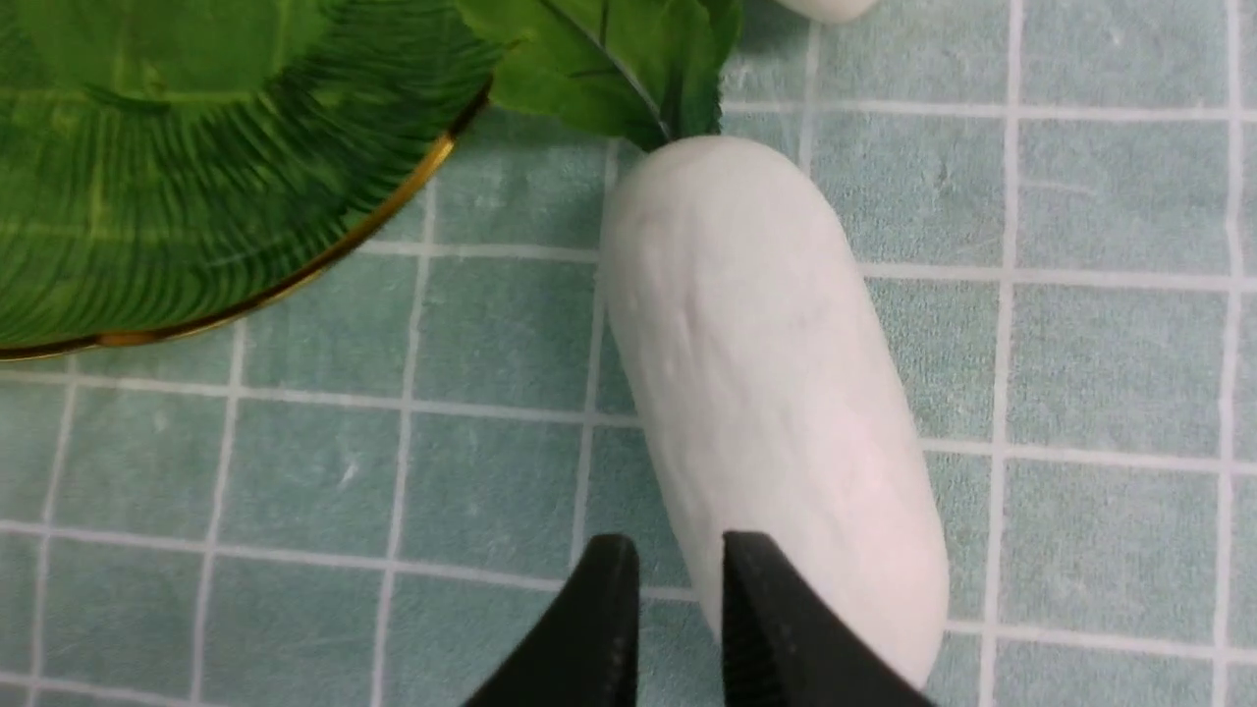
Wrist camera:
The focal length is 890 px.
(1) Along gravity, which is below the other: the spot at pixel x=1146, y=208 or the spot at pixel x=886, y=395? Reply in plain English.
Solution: The one that's lower is the spot at pixel x=1146, y=208.
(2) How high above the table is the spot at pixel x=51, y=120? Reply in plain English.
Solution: Relative to the table, the height of the spot at pixel x=51, y=120 is 0.0cm.
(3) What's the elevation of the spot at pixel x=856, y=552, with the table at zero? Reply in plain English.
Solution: Measured up from the table, the spot at pixel x=856, y=552 is at 4.8cm.
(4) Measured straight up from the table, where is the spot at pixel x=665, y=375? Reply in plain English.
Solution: The spot at pixel x=665, y=375 is 4.8cm above the table.
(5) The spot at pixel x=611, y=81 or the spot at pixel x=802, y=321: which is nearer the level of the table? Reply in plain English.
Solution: Of the spot at pixel x=611, y=81 and the spot at pixel x=802, y=321, the spot at pixel x=611, y=81 is lower.
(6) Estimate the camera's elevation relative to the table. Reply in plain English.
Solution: The lens's height over the table is 21.5cm.
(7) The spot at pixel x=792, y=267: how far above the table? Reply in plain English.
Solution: Relative to the table, the height of the spot at pixel x=792, y=267 is 4.7cm.
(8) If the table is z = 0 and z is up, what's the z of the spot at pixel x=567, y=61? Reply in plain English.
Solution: Measured up from the table, the spot at pixel x=567, y=61 is at 3.3cm.
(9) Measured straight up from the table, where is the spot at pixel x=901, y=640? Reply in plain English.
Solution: The spot at pixel x=901, y=640 is 4.1cm above the table.
